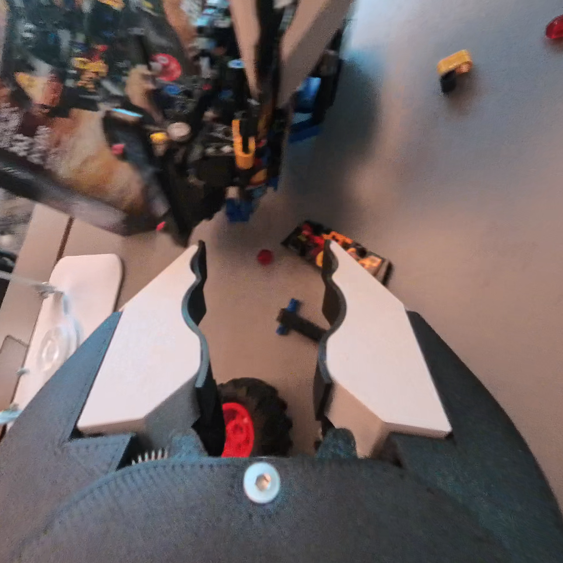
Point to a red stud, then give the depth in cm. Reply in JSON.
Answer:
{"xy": [264, 256], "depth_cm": 20.1}

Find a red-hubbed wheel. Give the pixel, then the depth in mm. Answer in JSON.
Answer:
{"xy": [247, 420], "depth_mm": 159}

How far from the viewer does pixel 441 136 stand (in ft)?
0.536

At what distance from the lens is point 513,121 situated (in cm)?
14.8

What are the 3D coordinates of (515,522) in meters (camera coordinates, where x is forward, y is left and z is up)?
(0.051, -0.038, -0.039)

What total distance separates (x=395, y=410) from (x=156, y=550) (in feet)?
0.163

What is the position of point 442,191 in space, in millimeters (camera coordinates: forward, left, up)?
(157, -82, 47)

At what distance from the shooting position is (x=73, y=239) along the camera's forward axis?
37.5cm

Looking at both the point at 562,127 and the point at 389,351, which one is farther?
the point at 562,127

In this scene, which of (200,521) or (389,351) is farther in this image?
(389,351)

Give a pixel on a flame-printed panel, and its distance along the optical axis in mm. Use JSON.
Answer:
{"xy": [336, 250], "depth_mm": 123}

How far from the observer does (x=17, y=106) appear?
179mm

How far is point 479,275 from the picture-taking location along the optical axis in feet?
0.461

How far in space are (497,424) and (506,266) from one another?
0.096m

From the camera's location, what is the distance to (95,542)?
1.65 inches

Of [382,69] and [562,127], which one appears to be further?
[382,69]

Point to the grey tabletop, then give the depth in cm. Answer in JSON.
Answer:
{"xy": [485, 229], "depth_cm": 14.3}

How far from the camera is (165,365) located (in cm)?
7.3

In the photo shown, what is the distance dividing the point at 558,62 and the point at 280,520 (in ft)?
0.695

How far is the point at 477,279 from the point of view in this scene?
0.140 m

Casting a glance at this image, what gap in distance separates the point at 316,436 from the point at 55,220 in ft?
1.564
